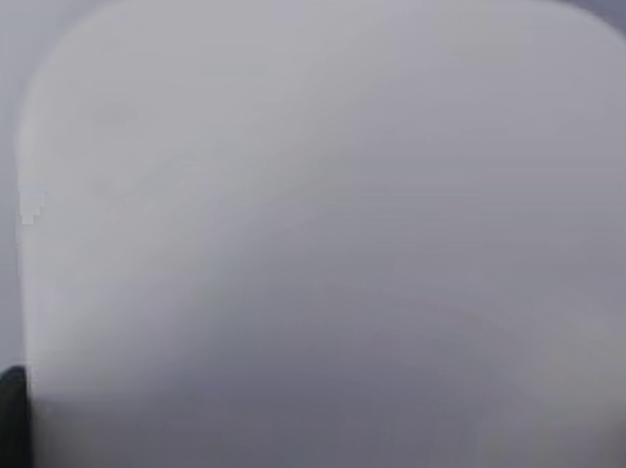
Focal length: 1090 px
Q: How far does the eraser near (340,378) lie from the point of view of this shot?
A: about 10.4 cm
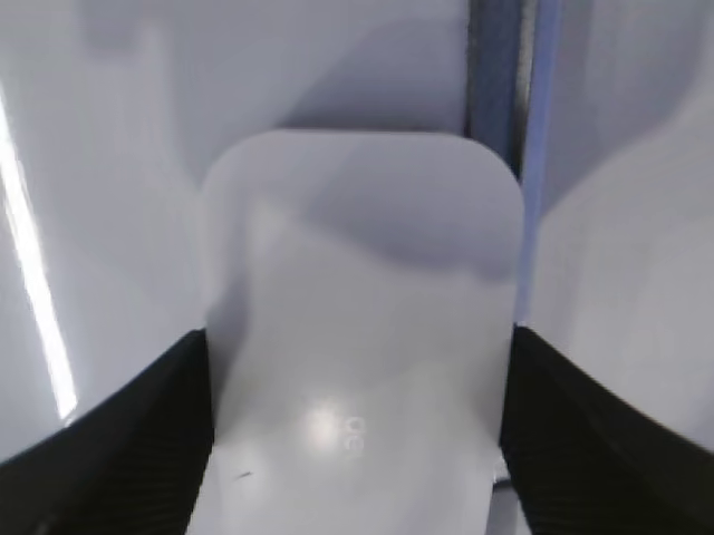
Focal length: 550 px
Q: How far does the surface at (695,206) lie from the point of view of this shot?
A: about 14.1 cm
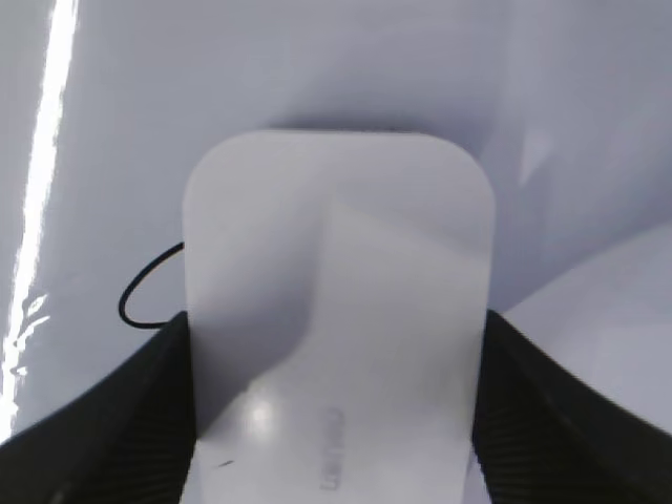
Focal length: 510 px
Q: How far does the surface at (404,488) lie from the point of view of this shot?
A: about 11.2 cm
